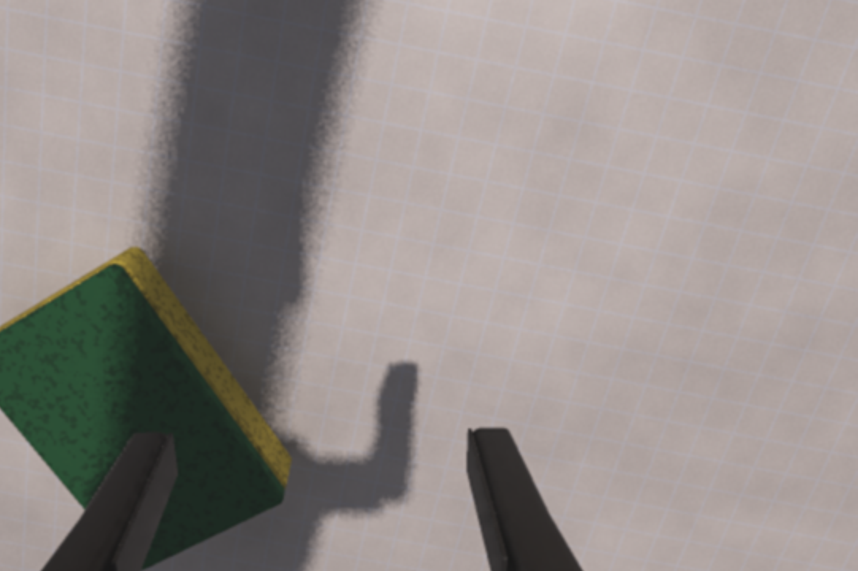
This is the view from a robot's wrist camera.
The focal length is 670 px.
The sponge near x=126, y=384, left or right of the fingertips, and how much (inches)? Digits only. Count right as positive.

-2.8

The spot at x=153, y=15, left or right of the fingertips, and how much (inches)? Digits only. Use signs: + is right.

-2.3

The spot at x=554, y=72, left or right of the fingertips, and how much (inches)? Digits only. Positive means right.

2.9

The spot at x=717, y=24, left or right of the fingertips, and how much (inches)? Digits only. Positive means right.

4.8

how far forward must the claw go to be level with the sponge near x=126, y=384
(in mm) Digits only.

72

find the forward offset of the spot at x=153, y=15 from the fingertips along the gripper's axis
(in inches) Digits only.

3.9

